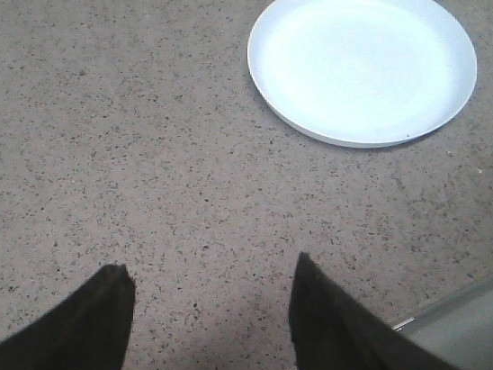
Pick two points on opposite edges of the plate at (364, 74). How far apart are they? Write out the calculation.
Real size ≈ 17.8 cm
Edges: (251, 73), (476, 73)
Size in the image = 476 − 251 = 225 px
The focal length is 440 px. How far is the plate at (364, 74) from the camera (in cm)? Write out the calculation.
Depth = focal length × real size ÷ size in the image = 440 × 17.8 ÷ 225 = 34.8 cm
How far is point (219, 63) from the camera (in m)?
0.395
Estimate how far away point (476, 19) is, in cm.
40.3
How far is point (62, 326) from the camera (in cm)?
8.4
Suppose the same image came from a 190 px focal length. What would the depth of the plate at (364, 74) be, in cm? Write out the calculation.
Depth = focal length × real size ÷ size in the image = 190 × 17.8 ÷ 225 = 15.0 cm
